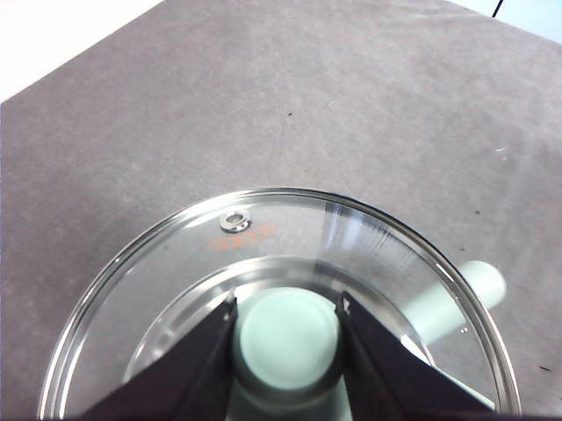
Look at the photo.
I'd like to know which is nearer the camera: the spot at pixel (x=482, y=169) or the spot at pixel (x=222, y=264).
spot at pixel (x=222, y=264)
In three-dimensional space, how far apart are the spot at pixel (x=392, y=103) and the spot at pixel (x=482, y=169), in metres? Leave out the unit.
0.139
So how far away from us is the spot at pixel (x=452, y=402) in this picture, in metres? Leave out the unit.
0.069
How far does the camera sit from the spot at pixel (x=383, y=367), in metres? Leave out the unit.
0.080
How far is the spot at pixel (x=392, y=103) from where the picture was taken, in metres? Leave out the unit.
0.517
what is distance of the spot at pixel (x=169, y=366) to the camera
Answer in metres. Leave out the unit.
0.082
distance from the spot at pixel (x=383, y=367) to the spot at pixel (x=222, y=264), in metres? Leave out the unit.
0.092
